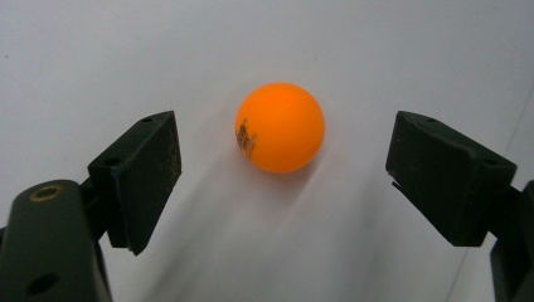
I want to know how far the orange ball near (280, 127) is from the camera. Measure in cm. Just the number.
10.5

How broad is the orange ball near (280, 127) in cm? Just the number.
3.7

